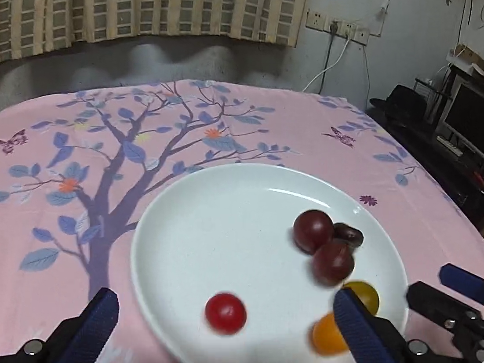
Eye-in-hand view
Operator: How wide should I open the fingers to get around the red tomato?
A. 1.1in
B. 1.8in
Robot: A. 1.1in
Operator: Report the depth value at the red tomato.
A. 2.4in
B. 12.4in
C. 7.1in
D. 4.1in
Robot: C. 7.1in
